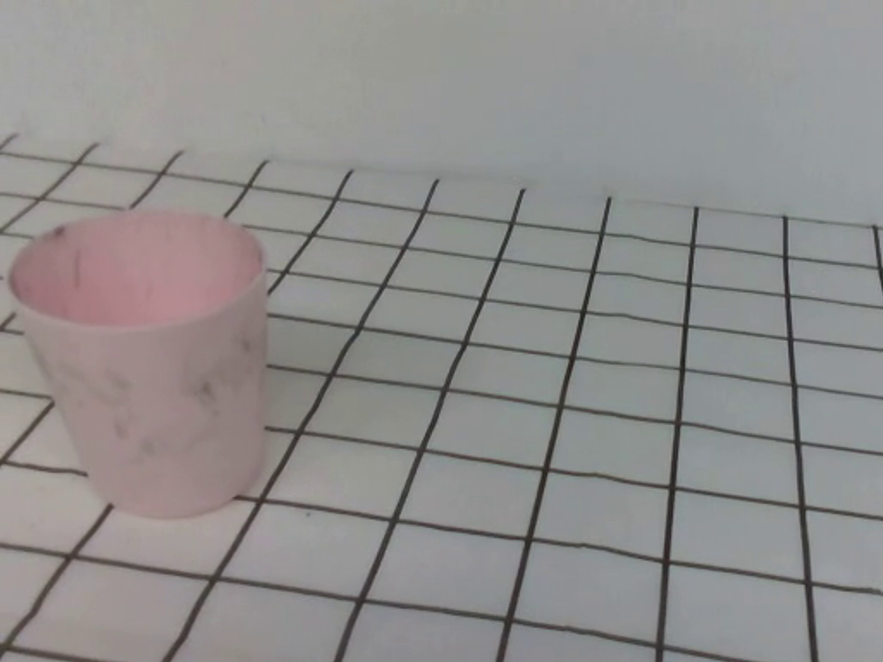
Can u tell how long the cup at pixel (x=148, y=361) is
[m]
0.101
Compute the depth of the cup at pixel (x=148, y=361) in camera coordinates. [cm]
30.4
